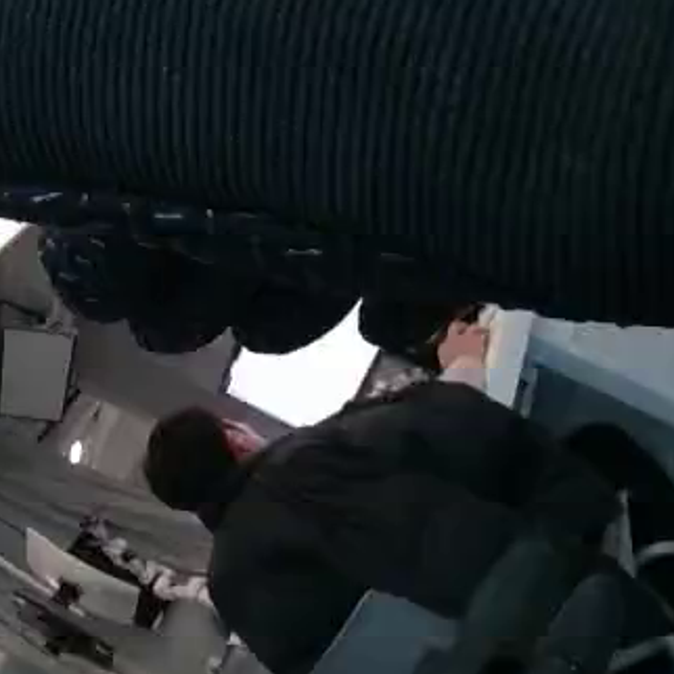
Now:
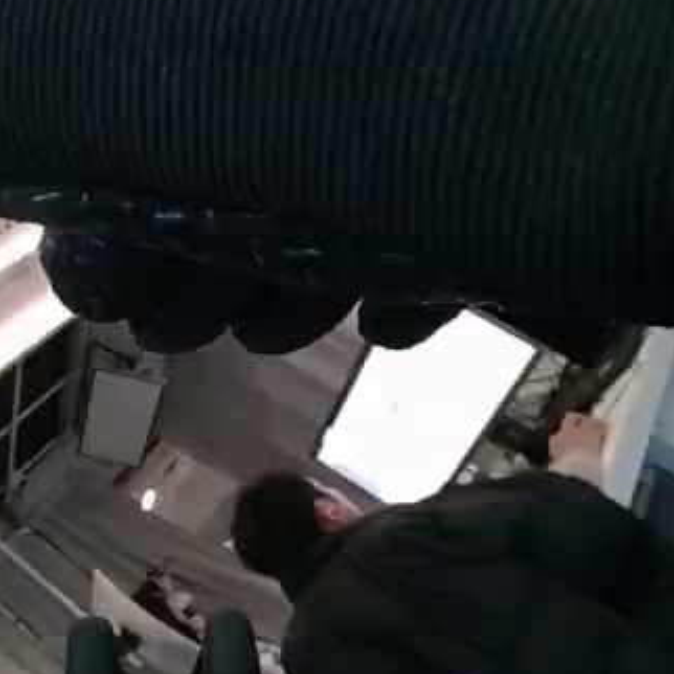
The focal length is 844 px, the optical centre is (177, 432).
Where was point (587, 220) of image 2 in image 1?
on the gripper
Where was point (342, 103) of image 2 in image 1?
on the gripper
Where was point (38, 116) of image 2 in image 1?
on the gripper
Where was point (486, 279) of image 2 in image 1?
on the gripper
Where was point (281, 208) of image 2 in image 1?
on the gripper
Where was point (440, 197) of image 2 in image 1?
on the gripper
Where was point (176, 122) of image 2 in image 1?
on the gripper
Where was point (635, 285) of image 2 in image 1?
on the gripper
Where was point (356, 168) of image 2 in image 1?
on the gripper
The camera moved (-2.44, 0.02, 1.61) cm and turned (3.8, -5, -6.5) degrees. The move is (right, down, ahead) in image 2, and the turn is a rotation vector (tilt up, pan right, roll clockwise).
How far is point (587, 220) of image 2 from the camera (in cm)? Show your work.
Match in image 1: it moves with the camera, so can't triangulate
Estimated depth ≈ 5.6 cm
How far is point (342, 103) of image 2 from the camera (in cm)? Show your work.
Match in image 1: it moves with the camera, so can't triangulate
Estimated depth ≈ 6.0 cm
